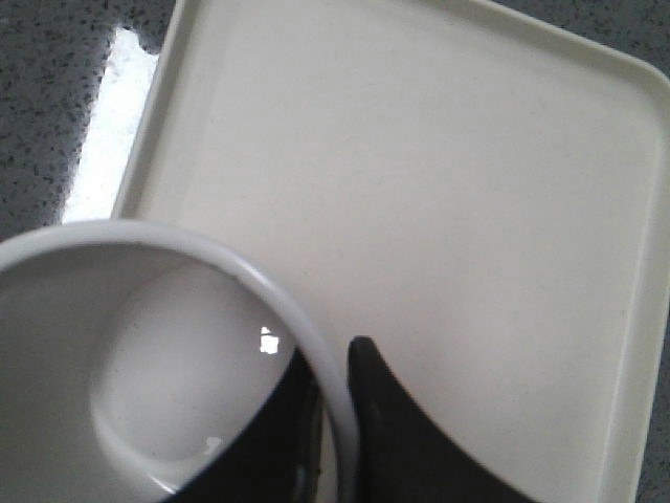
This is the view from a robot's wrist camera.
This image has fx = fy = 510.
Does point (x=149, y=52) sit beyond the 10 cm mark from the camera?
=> yep
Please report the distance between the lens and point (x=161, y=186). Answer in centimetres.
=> 19.0 cm
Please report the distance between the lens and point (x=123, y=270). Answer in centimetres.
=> 13.2 cm
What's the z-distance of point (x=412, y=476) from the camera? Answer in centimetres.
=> 6.5 cm
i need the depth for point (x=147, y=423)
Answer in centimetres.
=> 15.2 cm
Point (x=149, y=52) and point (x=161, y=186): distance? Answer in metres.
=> 0.050 m
